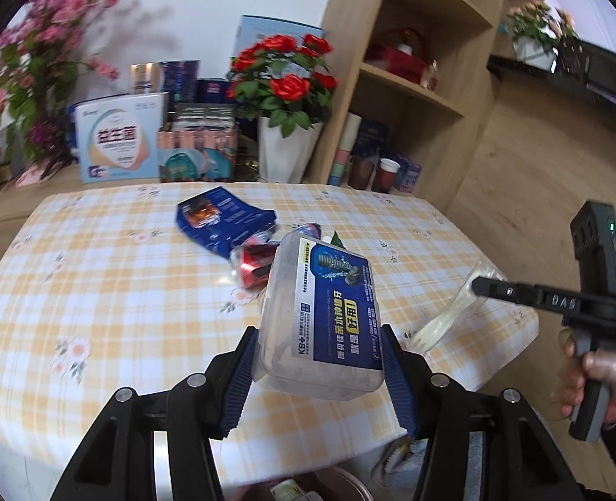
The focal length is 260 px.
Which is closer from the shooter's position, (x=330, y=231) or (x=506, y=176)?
(x=330, y=231)

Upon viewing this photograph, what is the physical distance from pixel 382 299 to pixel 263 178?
0.493m

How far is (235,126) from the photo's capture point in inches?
24.10

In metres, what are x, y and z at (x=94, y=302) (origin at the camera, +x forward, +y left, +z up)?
(0.263, 0.294, -0.066)

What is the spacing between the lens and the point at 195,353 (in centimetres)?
25.9

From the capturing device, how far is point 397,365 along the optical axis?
0.273ft

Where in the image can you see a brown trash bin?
(348,490)

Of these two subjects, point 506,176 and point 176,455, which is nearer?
point 176,455

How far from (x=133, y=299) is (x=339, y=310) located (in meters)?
0.308

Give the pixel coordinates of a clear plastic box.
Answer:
(318, 312)

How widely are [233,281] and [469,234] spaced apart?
829 millimetres

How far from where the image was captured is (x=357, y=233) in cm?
54.1

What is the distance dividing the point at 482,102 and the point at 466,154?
0.206 m

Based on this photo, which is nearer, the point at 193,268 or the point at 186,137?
the point at 193,268

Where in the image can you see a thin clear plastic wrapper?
[450, 315]

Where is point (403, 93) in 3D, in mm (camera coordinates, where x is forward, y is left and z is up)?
(836, -363, 620)

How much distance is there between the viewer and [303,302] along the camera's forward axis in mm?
103

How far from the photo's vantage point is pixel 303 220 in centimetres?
53.5

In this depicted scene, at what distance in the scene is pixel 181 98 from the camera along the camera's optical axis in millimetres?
605

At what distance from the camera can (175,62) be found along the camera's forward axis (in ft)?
1.718
